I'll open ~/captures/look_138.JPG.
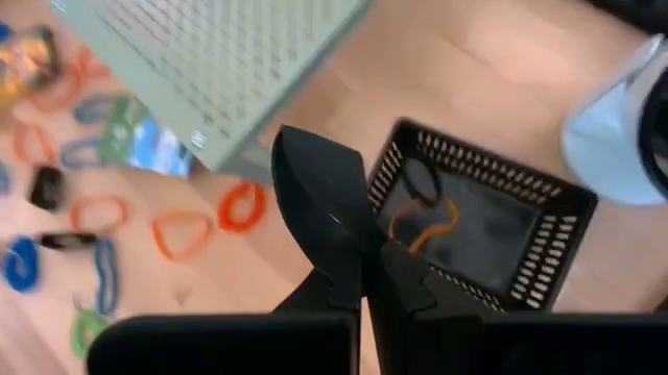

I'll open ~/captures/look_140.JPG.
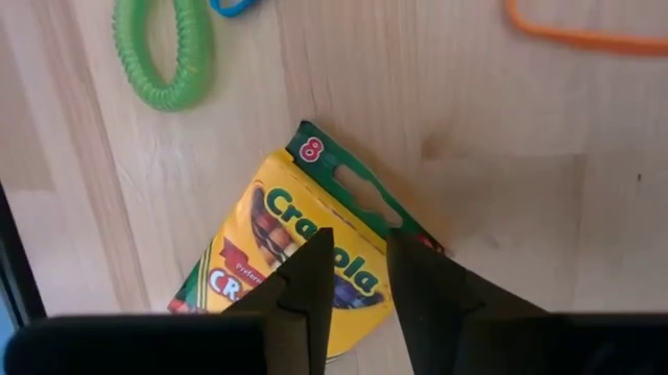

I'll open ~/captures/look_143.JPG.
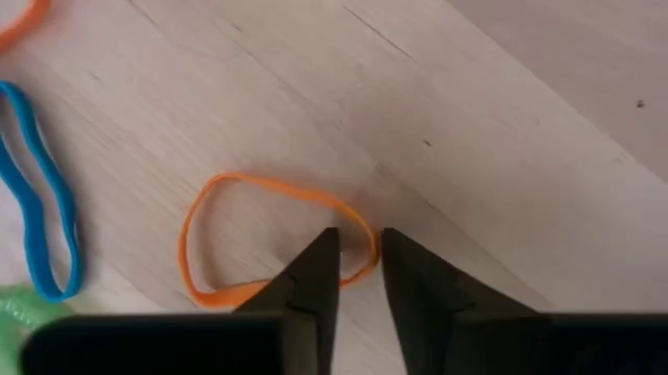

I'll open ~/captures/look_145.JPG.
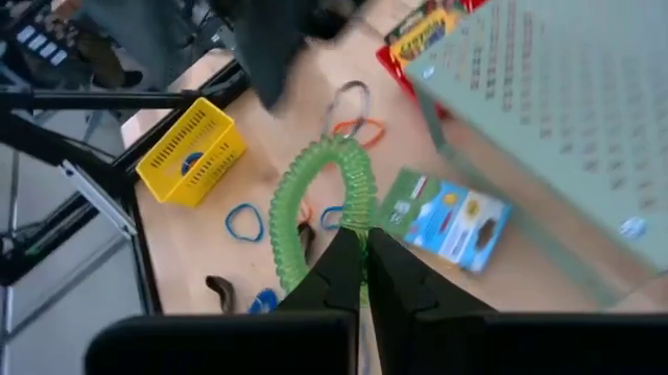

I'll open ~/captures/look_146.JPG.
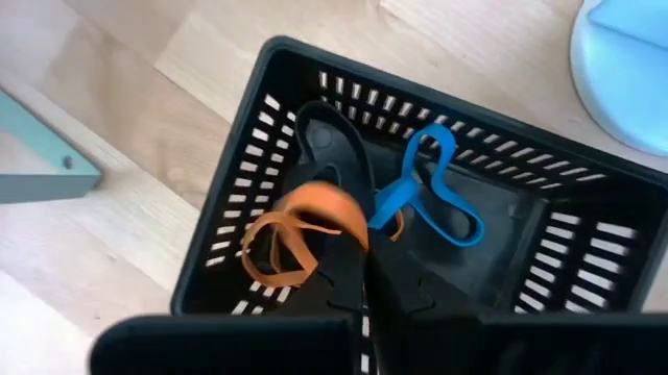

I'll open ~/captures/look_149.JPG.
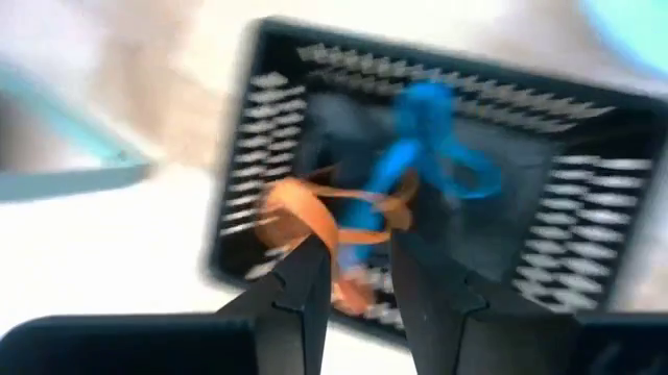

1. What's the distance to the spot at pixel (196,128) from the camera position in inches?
Approximately 7.8 inches.
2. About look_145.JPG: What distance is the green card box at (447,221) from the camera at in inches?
Approximately 12.7 inches.
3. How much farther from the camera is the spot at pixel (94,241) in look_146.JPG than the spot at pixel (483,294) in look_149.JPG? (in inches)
4.6 inches.
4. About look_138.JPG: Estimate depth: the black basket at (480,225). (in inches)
Approximately 11.8 inches.
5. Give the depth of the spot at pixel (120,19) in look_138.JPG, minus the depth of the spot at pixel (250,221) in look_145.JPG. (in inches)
-8.5 inches.
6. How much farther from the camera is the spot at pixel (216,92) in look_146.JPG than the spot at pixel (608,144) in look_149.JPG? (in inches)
1.8 inches.
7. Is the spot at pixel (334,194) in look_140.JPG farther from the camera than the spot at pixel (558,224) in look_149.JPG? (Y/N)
N.
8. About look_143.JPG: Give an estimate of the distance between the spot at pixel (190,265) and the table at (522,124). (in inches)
Approximately 4.2 inches.
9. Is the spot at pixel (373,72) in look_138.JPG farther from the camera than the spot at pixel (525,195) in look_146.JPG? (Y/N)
Y.
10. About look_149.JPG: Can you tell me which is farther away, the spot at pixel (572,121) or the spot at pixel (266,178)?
The spot at pixel (266,178).
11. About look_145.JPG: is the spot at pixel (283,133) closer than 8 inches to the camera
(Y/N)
N.
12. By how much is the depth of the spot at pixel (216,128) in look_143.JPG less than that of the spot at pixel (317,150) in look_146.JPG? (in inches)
2.7 inches.
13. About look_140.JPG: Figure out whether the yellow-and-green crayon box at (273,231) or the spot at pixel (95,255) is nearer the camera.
The yellow-and-green crayon box at (273,231).
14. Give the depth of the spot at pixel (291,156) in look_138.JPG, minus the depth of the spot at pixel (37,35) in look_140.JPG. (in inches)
-1.7 inches.
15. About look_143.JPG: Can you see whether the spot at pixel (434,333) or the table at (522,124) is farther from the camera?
The table at (522,124).
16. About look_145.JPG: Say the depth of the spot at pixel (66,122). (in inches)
Approximately 94.7 inches.
